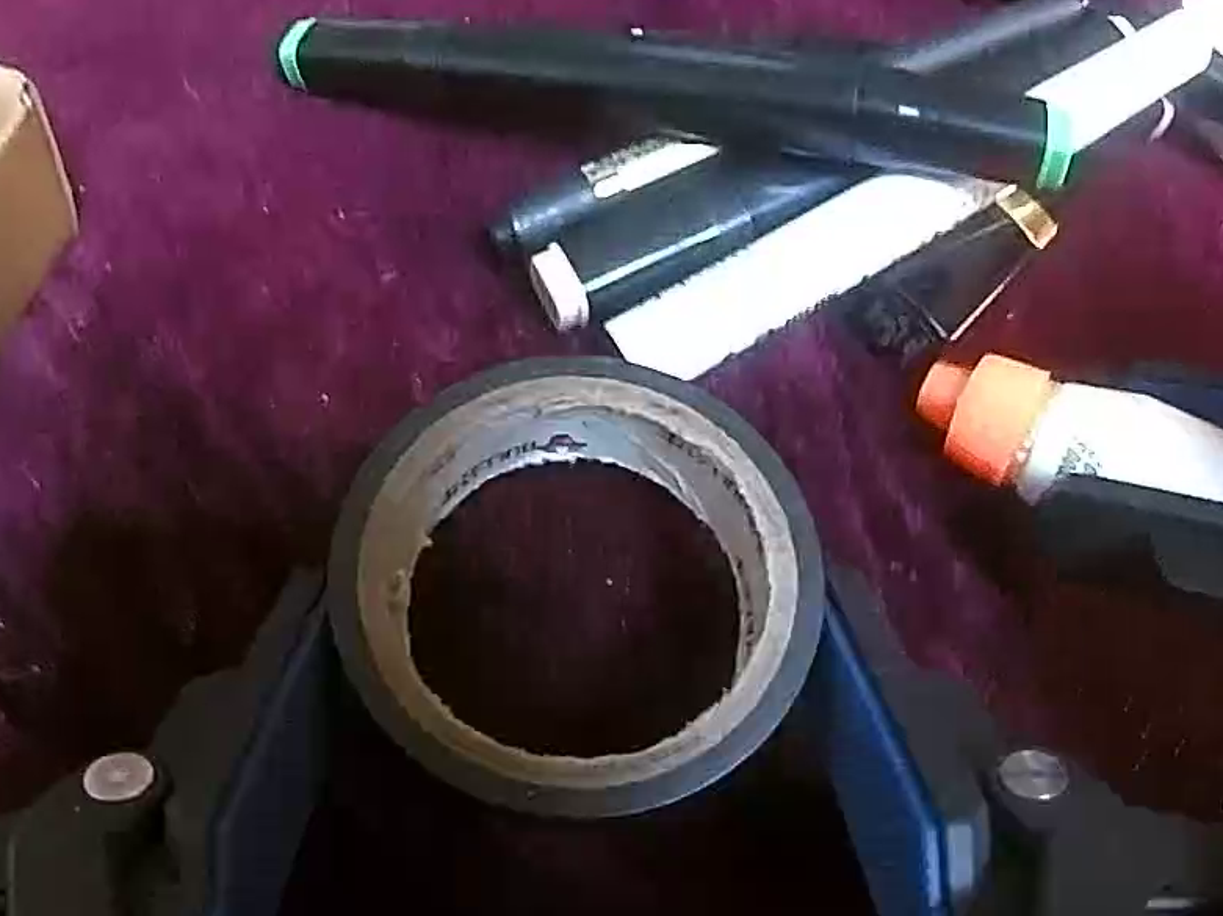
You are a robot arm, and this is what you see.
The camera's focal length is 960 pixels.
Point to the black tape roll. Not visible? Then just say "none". x=567, y=794
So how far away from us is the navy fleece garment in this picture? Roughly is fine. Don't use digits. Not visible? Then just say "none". none
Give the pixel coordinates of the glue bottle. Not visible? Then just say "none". x=1162, y=454
